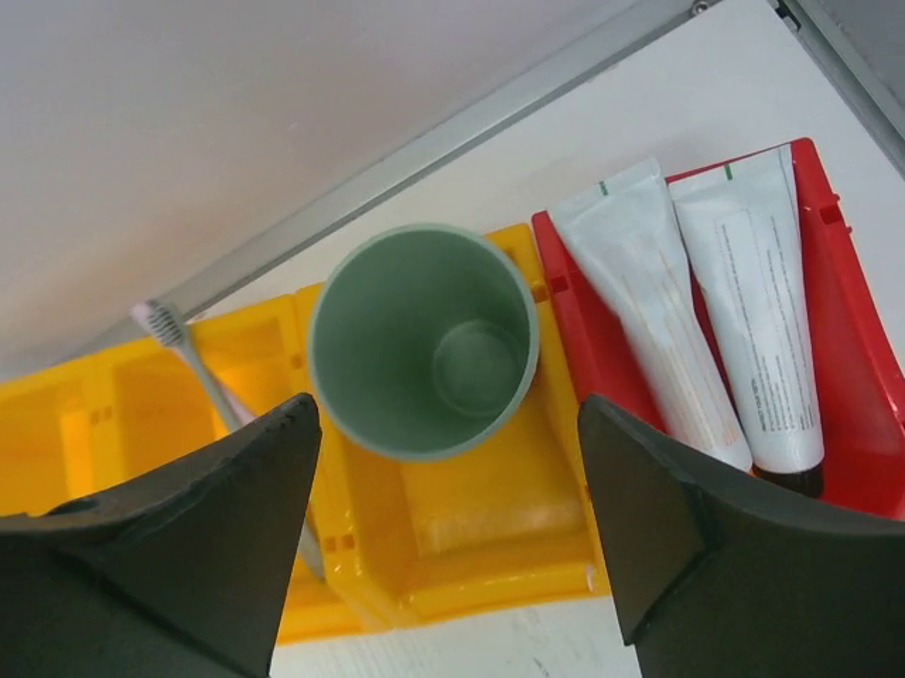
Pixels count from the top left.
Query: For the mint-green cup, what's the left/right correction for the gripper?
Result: 1.4 cm left.
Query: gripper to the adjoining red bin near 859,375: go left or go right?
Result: Right.
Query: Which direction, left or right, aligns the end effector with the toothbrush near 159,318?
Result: Left.
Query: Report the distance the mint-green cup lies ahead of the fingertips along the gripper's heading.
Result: 11.1 cm.
